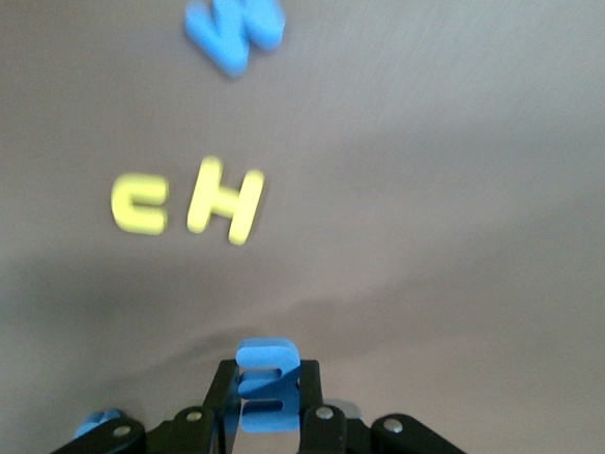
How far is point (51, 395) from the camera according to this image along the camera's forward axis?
0.677ft

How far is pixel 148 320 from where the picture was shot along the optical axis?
0.665 feet

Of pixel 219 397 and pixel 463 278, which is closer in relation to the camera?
pixel 219 397

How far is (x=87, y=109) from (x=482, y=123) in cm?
18.7

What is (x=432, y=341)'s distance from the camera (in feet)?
0.711

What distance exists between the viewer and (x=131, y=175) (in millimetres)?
189

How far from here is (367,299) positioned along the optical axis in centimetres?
21.0

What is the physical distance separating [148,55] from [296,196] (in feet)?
0.305

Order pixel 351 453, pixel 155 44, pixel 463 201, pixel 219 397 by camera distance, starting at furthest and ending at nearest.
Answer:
pixel 463 201 → pixel 155 44 → pixel 219 397 → pixel 351 453

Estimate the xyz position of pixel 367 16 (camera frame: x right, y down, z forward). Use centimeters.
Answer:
(3.0, -9.6, 18.4)

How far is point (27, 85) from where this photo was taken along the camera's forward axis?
0.178 metres

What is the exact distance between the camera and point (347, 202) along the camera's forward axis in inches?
7.85

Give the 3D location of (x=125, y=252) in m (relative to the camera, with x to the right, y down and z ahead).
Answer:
(-0.087, 0.013, 0.195)

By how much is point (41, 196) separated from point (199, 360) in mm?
112

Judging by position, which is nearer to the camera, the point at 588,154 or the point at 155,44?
the point at 155,44

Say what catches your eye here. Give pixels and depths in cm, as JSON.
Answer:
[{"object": "light blue letter", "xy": [267, 359], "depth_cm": 14.9}]

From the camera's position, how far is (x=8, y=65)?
0.176 m

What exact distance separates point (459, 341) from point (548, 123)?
120 millimetres
